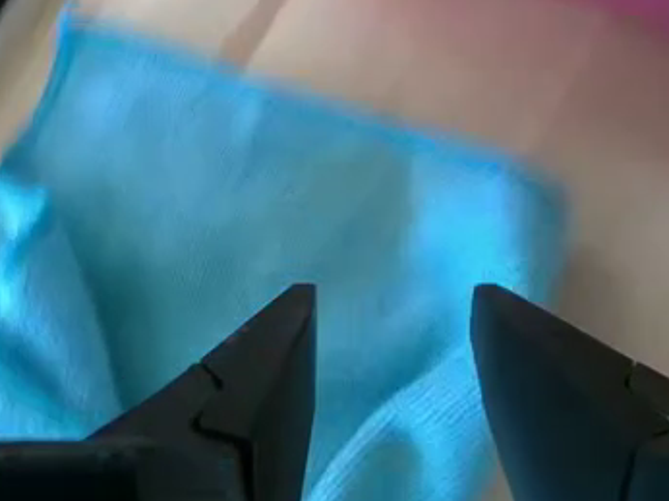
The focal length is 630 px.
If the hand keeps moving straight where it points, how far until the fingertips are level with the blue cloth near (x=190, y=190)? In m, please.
0.077 m

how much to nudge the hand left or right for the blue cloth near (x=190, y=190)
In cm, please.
left: 5.6 cm

